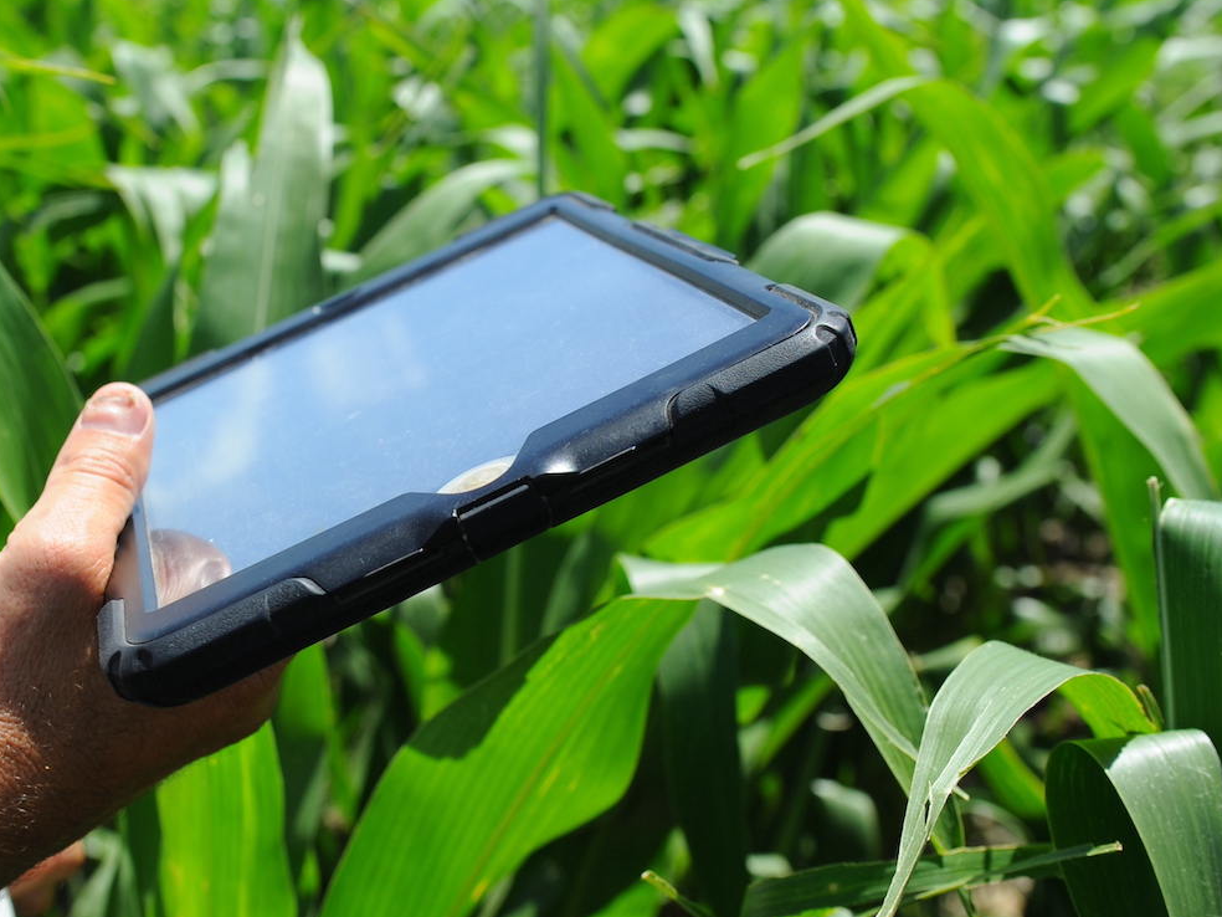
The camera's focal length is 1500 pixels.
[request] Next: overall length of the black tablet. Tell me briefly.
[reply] 25.3cm.
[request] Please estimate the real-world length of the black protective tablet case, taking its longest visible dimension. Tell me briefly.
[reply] Probably 23.0cm.
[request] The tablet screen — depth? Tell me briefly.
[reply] Somewhere near 53.3cm.
